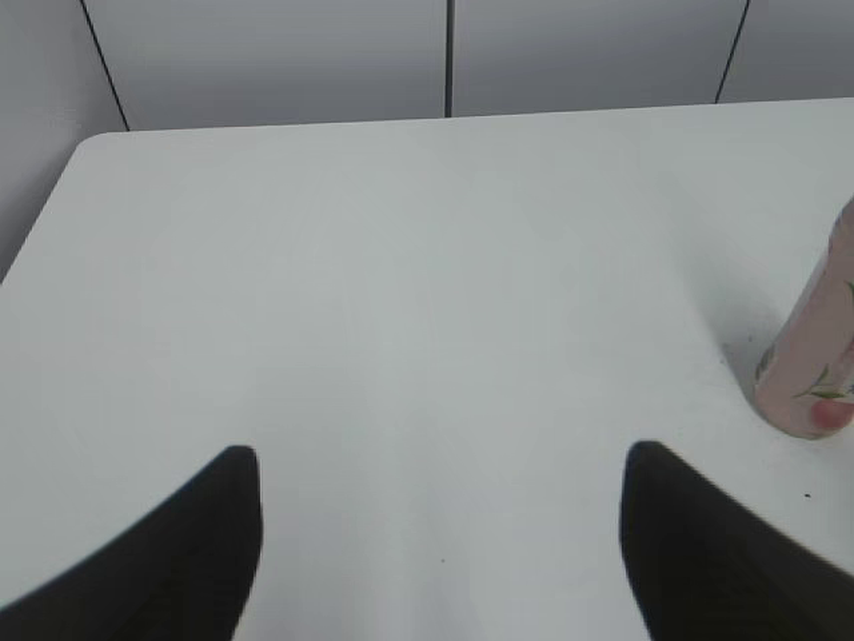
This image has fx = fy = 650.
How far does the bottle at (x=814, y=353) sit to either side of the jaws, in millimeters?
211 mm to the right
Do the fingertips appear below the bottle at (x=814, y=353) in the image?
yes
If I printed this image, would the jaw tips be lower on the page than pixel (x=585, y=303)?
yes
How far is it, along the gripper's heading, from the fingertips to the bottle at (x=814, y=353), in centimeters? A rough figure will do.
approx. 24 cm
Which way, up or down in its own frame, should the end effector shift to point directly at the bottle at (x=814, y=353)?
down
